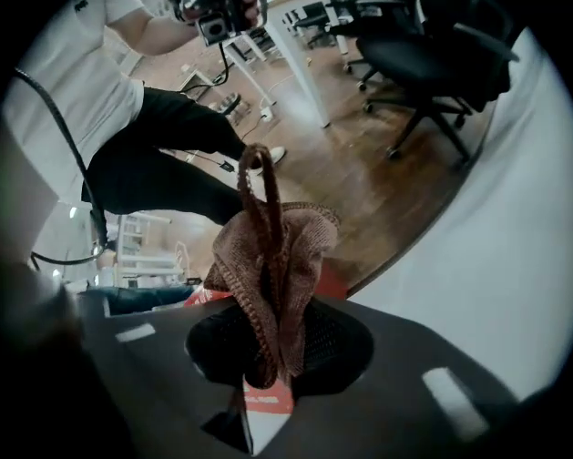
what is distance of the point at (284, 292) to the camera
8.2 centimeters
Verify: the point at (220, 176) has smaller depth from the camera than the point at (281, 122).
No
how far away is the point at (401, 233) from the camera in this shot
47.9 centimeters
